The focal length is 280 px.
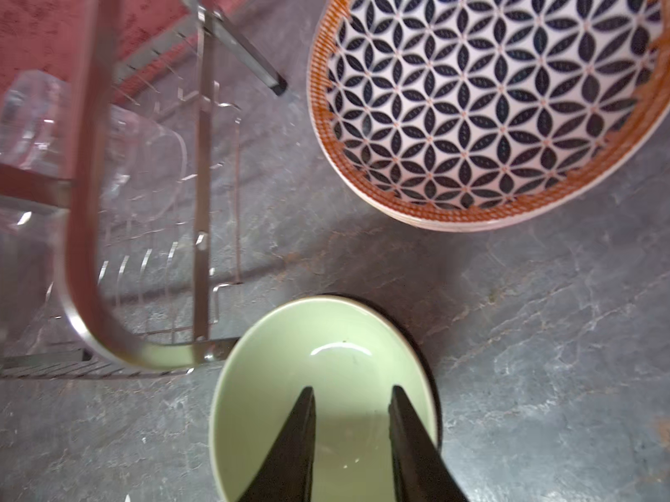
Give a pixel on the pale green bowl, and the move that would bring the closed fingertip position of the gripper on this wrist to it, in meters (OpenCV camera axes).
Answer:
(320,369), offset (-0.012, 0.024, 0.090)

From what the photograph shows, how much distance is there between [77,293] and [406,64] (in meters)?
0.230

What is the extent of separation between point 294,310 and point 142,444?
0.286 metres

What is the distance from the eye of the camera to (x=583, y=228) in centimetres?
16.5

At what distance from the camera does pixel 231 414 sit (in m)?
0.158

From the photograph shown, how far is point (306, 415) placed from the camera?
8.1 centimetres

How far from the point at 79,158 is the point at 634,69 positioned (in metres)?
0.270

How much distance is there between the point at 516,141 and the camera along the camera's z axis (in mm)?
170

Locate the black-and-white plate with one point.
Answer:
(494, 109)

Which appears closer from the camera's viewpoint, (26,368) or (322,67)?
(322,67)

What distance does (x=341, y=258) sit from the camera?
0.771ft

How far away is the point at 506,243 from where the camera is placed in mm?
182

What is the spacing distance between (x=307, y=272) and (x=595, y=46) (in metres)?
0.236

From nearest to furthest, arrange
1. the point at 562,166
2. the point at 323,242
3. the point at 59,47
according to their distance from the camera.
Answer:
the point at 562,166
the point at 323,242
the point at 59,47

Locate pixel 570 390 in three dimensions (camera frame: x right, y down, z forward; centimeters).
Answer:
(13.7, 7.6, 15.9)

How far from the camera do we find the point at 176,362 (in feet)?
0.493

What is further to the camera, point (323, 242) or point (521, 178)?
point (323, 242)

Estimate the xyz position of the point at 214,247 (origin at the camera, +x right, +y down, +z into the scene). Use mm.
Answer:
(-125, -4, 302)

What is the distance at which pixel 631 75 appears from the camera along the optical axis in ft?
0.453
